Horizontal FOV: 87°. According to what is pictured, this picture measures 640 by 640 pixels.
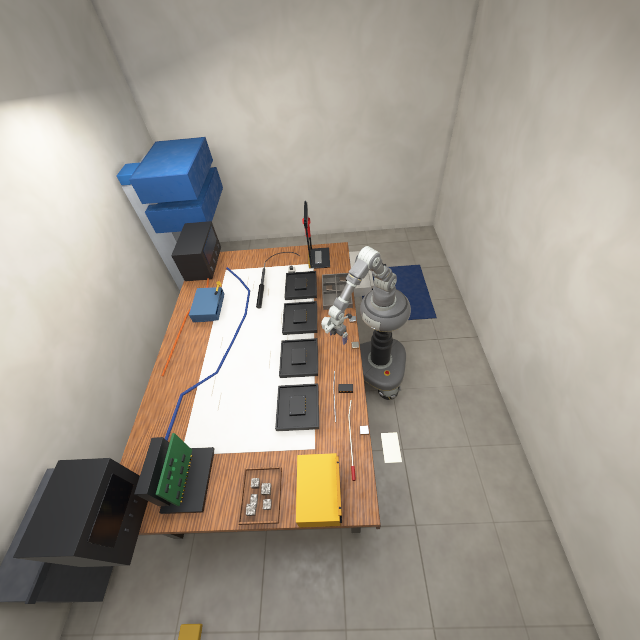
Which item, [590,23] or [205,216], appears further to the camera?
[205,216]

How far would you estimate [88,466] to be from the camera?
1.481 meters

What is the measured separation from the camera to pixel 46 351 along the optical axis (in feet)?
6.698

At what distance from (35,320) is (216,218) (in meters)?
2.548

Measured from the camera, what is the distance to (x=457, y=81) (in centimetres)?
310.9

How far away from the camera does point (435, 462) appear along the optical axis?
2.468m

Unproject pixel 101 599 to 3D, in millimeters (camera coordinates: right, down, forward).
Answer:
(-1310, 1676, 2019)

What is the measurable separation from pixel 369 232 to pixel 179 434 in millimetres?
3280

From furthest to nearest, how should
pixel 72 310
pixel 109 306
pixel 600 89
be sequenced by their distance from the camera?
pixel 109 306, pixel 72 310, pixel 600 89

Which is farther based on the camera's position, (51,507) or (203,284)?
(203,284)

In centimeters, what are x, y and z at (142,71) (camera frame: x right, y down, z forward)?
(-158.6, -222.0, 300.9)

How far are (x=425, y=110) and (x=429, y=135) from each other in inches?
9.83

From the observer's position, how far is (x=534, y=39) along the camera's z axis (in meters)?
2.039

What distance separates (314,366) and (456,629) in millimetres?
1671

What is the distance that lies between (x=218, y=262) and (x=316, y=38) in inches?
81.60

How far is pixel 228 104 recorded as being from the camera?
10.561 ft

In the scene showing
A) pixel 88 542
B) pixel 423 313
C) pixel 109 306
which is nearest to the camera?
pixel 88 542

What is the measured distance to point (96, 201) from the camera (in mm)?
2567

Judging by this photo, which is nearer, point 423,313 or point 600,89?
point 600,89

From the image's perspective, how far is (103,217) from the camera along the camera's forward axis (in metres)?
2.634

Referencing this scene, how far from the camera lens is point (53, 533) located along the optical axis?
1321 millimetres

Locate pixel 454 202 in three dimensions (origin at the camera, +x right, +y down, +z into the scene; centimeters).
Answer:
(140.4, -122.7, 351.6)

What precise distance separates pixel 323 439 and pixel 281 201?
2.999 m
